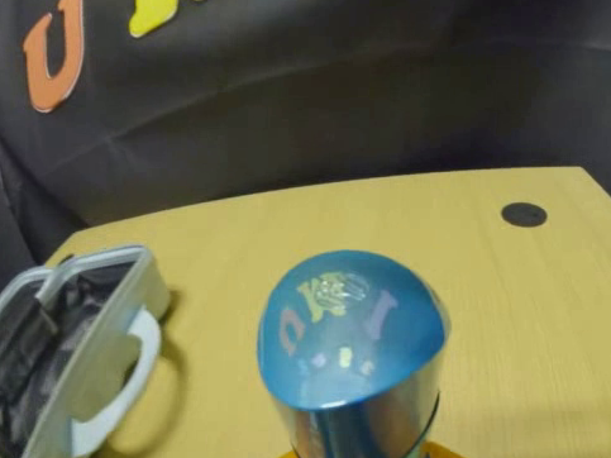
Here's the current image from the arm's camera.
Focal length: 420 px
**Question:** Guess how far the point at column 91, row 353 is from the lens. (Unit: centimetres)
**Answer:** 30.1 centimetres

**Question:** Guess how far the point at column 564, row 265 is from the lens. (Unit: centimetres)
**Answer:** 34.4 centimetres

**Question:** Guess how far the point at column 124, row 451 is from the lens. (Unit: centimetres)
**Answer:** 27.0 centimetres

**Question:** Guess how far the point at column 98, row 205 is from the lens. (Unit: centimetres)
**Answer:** 85.2 centimetres

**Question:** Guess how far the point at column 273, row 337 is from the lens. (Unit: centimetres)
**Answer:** 7.7 centimetres

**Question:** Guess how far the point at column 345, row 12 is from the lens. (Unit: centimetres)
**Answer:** 55.4 centimetres

